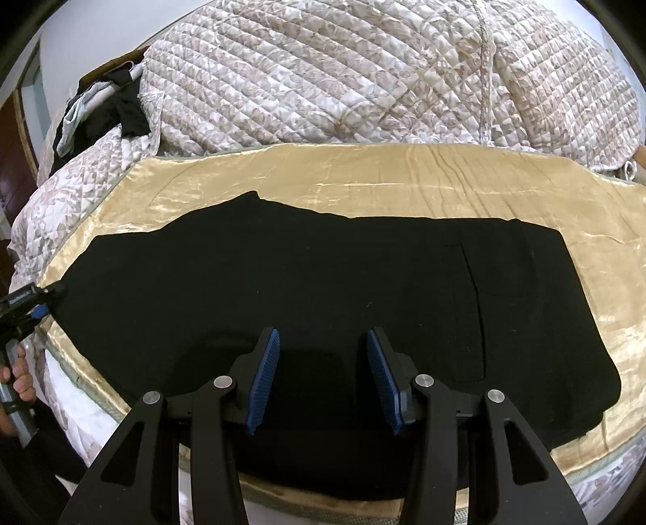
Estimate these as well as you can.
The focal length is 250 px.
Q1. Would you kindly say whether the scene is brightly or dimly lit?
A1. Brightly lit

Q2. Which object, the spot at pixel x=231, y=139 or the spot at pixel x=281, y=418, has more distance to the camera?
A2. The spot at pixel x=231, y=139

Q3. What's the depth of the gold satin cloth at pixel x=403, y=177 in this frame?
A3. Around 27.4 cm

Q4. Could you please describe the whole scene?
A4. A dark garment or piece of fabric lies on a shiny gold cloth, with a pale quilted, patterned cover around it. Two black gripper jaws with blue pads reach in from the bottom, and a hand holding another black gripper device is visible at the left. A small heap of dark and light fabric sits at the upper left.

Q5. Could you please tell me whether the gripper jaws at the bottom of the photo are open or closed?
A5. Open

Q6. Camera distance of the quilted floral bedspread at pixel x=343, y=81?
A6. Around 36.3 cm

